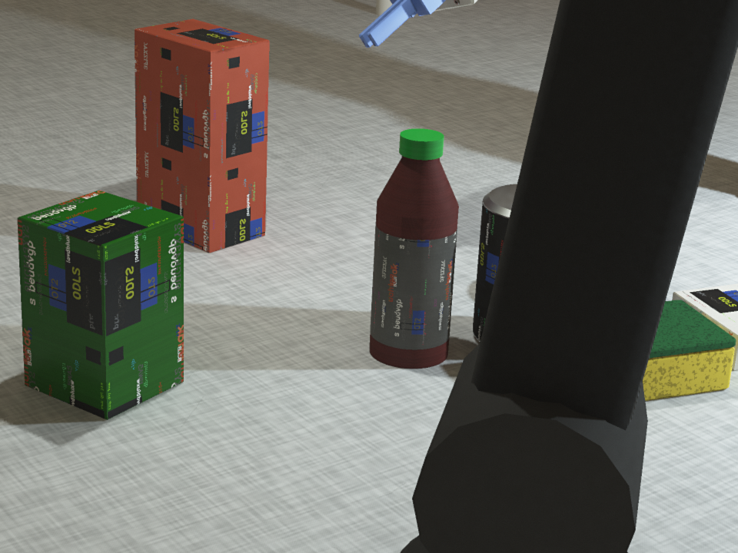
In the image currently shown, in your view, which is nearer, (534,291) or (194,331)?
(534,291)

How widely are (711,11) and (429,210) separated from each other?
0.425 m

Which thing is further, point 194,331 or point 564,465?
point 194,331

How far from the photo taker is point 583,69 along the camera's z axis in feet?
2.067

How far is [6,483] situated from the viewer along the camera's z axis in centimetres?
89.3

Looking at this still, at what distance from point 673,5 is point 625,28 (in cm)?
2.1

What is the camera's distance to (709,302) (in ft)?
3.704

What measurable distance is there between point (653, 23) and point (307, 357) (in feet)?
1.681

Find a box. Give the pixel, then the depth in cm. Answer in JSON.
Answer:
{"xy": [101, 302], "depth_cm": 94.0}

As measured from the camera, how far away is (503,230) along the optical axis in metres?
1.056

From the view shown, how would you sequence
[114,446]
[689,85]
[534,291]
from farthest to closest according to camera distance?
[114,446]
[534,291]
[689,85]

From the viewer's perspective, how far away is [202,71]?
1.195 meters

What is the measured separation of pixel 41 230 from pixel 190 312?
8.00 inches

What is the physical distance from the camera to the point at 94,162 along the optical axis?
1.453 meters

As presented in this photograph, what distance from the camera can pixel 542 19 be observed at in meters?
2.132

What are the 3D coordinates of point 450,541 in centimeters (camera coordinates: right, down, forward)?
(3.8, 12.3, 70.1)

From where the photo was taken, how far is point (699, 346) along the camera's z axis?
1029 millimetres

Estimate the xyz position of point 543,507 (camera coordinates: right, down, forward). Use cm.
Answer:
(7.9, 10.5, 68.4)
